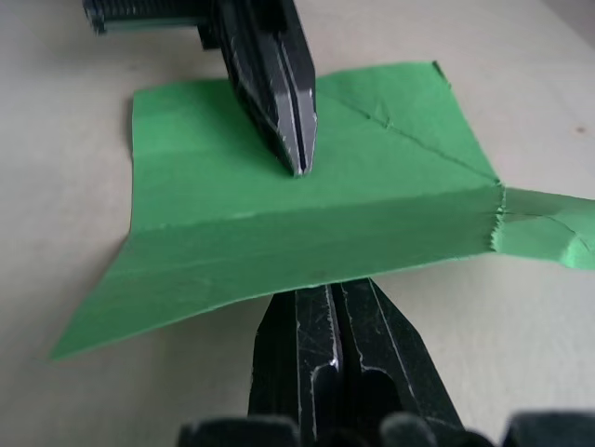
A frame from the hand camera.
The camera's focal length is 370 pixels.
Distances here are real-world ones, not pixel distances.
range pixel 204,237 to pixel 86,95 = 9.1 cm.
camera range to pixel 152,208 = 12.9 cm.
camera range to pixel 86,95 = 15.4 cm.
